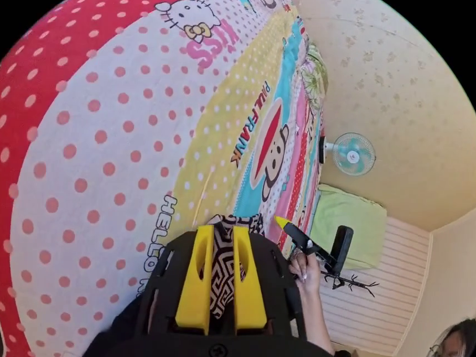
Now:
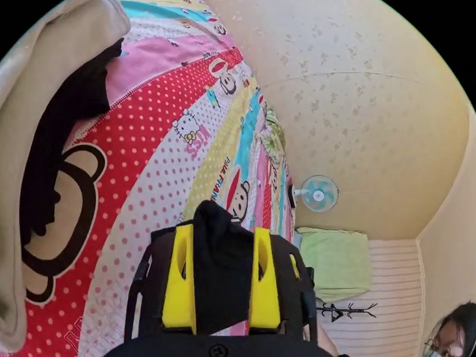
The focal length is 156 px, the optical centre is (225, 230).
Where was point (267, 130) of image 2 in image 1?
[309, 66]
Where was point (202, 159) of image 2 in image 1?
[223, 73]
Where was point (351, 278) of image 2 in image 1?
[361, 250]
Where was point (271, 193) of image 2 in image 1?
[306, 145]
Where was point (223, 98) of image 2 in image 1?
[259, 6]
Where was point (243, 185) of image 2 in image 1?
[282, 131]
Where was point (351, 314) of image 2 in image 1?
[352, 286]
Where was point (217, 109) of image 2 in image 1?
[252, 13]
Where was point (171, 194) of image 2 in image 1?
[137, 155]
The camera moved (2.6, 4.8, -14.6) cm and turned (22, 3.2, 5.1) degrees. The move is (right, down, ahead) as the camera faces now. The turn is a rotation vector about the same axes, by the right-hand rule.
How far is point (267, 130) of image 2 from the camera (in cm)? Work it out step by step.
In image 1: (309, 66)
Lens distortion: too large to triangulate
Estimated depth ~ 71.4 cm
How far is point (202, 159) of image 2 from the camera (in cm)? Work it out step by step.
In image 1: (223, 73)
Lens distortion: too large to triangulate
Estimated depth ~ 29.1 cm
